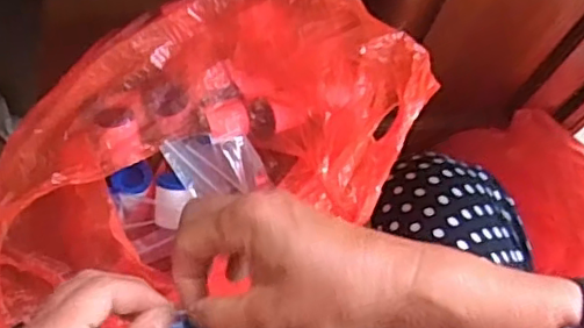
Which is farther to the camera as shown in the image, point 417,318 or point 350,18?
point 350,18

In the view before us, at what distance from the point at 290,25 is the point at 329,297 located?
227 mm

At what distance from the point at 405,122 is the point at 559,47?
0.36 m

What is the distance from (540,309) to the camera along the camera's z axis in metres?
0.32

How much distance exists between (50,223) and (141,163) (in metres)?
0.08

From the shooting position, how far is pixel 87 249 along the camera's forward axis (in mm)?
483

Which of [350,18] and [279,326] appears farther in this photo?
[350,18]

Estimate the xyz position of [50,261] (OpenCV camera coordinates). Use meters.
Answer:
(-0.181, 0.073, 0.489)

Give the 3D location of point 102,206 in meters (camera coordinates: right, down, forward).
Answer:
(-0.139, 0.031, 0.485)

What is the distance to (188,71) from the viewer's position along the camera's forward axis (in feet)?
1.68

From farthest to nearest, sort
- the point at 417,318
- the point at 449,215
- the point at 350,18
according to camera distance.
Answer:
the point at 449,215 > the point at 350,18 > the point at 417,318

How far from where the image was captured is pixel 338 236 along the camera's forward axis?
1.098ft

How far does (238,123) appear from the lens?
50.7cm

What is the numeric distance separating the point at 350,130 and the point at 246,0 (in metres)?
0.12

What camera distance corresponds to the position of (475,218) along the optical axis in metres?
0.54

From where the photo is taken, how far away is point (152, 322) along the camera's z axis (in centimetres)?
34.9

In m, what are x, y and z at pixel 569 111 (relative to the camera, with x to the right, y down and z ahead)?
(0.317, -0.062, 0.864)

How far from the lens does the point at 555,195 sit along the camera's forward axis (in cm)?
73.5

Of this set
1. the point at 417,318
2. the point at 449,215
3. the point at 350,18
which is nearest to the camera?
the point at 417,318

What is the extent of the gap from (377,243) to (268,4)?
8.92 inches

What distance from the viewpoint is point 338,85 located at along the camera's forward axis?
20.30 inches

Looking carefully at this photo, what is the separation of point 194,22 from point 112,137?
10.5 cm

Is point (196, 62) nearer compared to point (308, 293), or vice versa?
point (308, 293)
